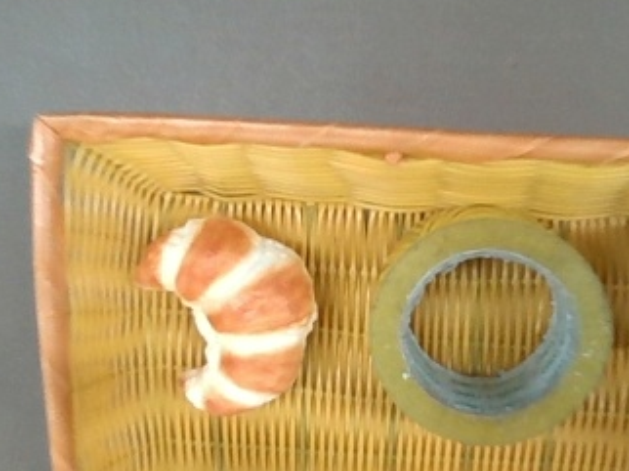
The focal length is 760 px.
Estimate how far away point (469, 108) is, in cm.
38.8
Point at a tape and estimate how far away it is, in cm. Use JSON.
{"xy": [506, 407], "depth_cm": 36.9}
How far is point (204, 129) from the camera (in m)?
0.34
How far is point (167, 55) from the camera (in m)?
0.39
